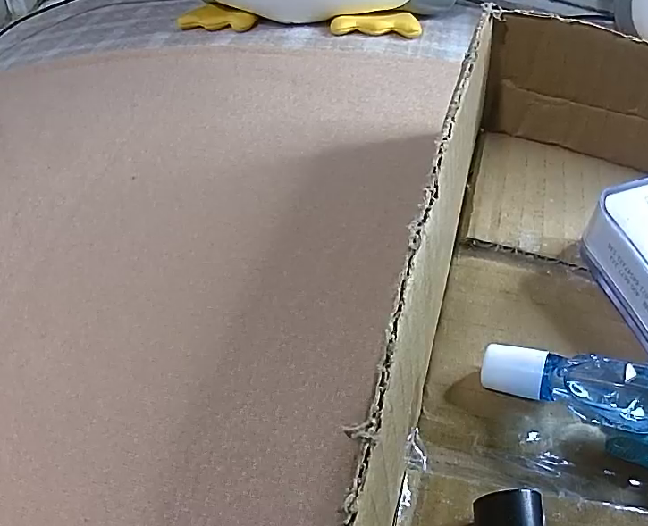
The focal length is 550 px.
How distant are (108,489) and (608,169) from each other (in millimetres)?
229

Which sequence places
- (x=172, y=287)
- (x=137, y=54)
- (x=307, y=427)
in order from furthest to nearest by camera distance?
(x=137, y=54) > (x=172, y=287) > (x=307, y=427)

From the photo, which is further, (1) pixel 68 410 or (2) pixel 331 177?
(2) pixel 331 177

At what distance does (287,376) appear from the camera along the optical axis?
0.520 ft

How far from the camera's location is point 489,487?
0.127 meters

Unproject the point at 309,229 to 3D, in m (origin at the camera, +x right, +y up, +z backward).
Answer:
(-0.005, 0.013, -0.201)

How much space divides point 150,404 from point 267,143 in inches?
5.14

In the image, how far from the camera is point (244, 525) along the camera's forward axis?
0.128 meters

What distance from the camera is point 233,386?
0.516 ft

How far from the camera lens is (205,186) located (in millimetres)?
223

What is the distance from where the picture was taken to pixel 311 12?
1.085 feet

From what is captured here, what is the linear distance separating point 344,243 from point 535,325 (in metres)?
0.072

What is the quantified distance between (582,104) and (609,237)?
0.284 ft

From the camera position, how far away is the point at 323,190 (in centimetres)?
21.6

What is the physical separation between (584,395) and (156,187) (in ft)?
0.596

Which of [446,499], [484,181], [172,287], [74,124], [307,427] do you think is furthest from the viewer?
[74,124]

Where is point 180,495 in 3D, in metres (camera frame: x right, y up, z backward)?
(-0.040, -0.060, -0.135)

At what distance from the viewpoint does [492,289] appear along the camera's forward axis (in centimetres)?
17.4

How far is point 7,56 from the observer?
384 mm

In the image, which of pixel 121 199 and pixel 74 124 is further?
pixel 74 124

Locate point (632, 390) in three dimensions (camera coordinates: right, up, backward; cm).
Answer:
(8.1, -3.0, -12.6)

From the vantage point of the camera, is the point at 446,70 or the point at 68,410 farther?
the point at 446,70

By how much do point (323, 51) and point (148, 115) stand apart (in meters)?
0.106
